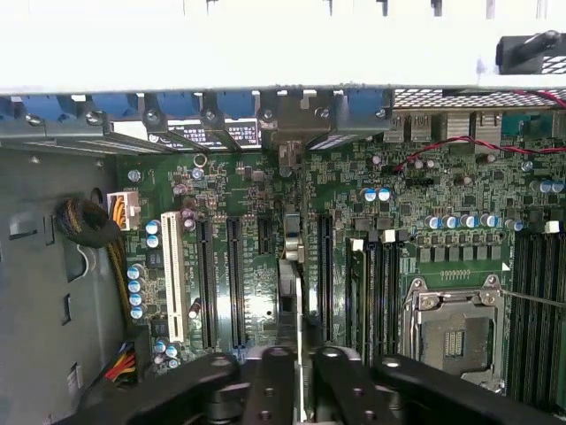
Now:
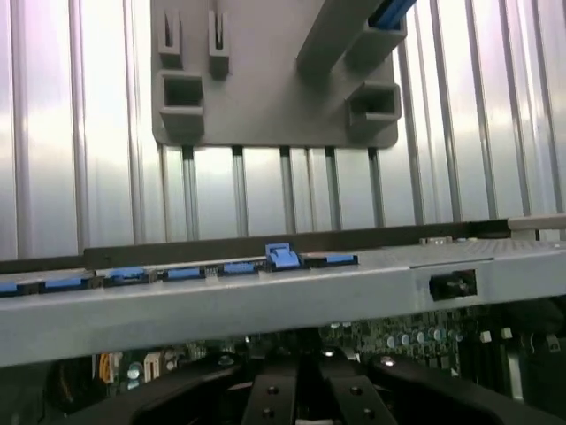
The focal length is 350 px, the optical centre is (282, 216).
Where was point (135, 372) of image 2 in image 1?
[153, 227]
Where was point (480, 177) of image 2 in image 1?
out of view
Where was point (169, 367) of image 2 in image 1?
[187, 223]
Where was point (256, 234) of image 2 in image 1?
hidden
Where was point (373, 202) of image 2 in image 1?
hidden
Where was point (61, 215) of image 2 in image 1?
hidden
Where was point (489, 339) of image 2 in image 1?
[556, 229]
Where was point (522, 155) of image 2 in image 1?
out of view
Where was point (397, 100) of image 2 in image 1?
out of view
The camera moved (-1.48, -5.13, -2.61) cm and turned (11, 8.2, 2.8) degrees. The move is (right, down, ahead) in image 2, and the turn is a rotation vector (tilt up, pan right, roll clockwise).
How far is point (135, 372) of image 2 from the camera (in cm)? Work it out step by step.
Same point in image 1: (153, 227)
Lens distortion: small
Without the rotation = (153, 227) rotated by (-11, -8.2, -2.8) degrees = (90, 307)
Parallax in y = 307 - 372 = -65 px
Pixels from centre = 307 - 216 = 91 px
Depth = (focal length * move down - pixels from centre * move ahead) / parallax = (350 * (-5.13) - 91 * (-2.61)) / (-65) = (-1795.5 - (-237.51)) / (-65) = -1557.99 / (-65) = 24.0 cm
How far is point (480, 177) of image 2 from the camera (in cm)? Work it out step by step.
Same point in image 1: out of view, so can't triangulate
Depth by eye: about 33.1 cm
